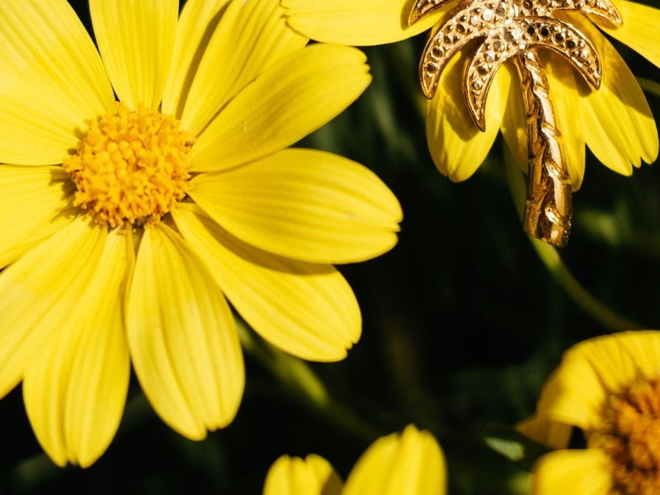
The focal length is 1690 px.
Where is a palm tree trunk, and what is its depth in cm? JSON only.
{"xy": [544, 157], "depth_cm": 17.2}
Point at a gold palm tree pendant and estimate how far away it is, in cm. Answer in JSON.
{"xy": [519, 37], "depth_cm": 17.7}
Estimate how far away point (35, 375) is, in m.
0.16
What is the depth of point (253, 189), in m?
0.17
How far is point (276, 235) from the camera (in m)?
0.17
